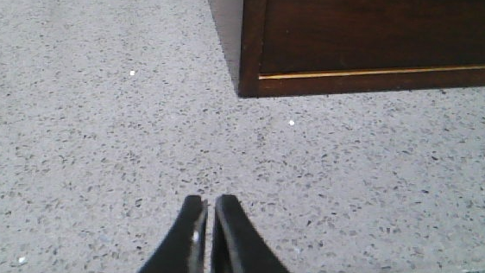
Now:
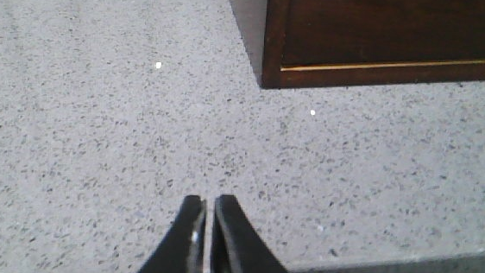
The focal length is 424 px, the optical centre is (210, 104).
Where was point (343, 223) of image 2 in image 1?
[320, 244]
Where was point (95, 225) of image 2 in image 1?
[55, 252]
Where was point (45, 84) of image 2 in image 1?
[10, 94]
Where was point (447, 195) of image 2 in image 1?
[429, 211]
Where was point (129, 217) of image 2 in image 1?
[92, 242]
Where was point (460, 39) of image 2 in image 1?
[442, 45]
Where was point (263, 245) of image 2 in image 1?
on the gripper
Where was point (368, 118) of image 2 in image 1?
[349, 128]
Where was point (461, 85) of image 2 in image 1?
[444, 92]
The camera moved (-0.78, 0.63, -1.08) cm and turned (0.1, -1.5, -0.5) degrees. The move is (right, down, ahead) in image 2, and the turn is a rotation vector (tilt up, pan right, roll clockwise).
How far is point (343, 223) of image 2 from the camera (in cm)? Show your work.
In image 1: (320, 244)
Lens distortion: small
Corrected for the turn = (320, 244) rotated by (-0.1, 1.5, 0.5) degrees = (331, 247)
Shift in y = 247 - 223 = 24 px
Pixels from centre = 247 - 104 = 143 px
Depth = (focal length * move down - pixels from centre * move ahead) / shift = (424 * 0.63 - 143 * (-1.08)) / 24 = (267.12 - (-154.44)) / 24 = 421.56 / 24 = 17.6 cm
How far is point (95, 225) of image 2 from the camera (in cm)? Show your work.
In image 1: (55, 252)
Lens distortion: small
Corrected for the turn = (55, 252) rotated by (-0.1, 1.5, 0.5) degrees = (66, 250)
Shift in x = 66 - 95 = -29 px
Pixels from centre = 66 - 210 = -144 px
Depth = (focal length * move right - pixels from centre * move ahead) / shift = (424 * (-0.78) - (-144) * (-1.08)) / (-29) = (-330.72 - 155.52) / (-29) = -486.24 / (-29) = 16.8 cm
